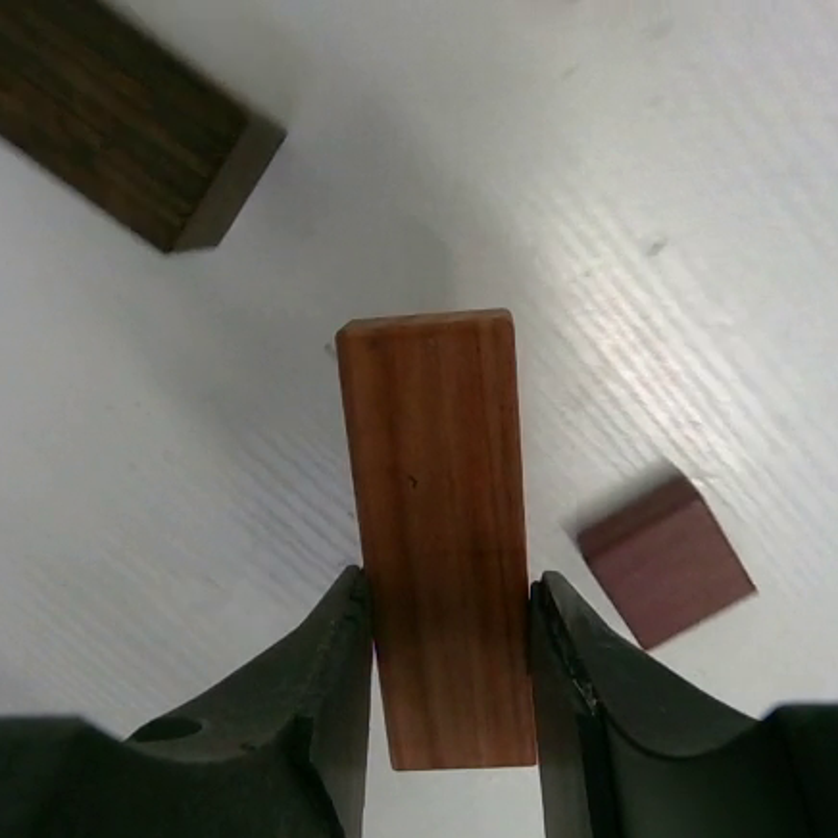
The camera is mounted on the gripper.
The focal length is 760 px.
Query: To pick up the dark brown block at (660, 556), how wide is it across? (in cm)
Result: 2.8 cm.
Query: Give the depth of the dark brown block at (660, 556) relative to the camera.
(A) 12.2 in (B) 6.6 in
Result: (B) 6.6 in
